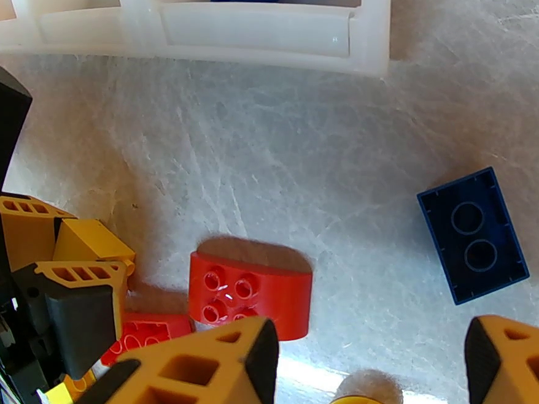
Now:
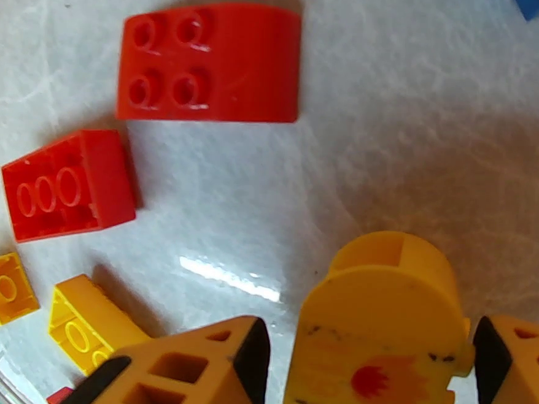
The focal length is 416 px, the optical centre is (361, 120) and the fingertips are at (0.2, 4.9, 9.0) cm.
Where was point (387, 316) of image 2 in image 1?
out of view
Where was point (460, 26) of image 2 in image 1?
[411, 292]
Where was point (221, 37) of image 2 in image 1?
[263, 295]
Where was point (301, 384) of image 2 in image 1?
out of view
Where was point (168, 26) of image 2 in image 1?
[229, 282]
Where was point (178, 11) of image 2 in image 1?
[235, 272]
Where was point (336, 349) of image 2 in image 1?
out of view
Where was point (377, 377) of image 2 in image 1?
out of view
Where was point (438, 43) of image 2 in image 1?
[397, 301]
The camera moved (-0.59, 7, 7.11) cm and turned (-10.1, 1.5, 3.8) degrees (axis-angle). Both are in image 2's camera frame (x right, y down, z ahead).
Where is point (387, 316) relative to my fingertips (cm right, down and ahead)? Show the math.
Same point in image 1: out of view, so can't triangulate
Depth by eye ≈ 8.0 cm
Right of the camera ≈ 0.5 cm
Down from the camera ≈ 4.2 cm
Offset = (right, down, depth) - fingertips = (0.5, 4.2, 8.0) - (0.2, 4.9, 9.0) = (0.3, -0.7, -1.0) cm
If I closed now, would that point be between the fingertips? maybe
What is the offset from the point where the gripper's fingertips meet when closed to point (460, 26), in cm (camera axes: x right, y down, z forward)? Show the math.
Same point in image 1: (411, 292)
Lens distortion: too large to triangulate
Depth by eye ≈ 11.2 cm
Right of the camera ≈ 2.8 cm
Down from the camera ≈ -2.6 cm
Offset = (right, down, depth) - fingertips = (2.8, -2.6, 11.2) - (0.2, 4.9, 9.0) = (2.6, -7.5, 2.2) cm
If I closed now, would that point be between the fingertips? no
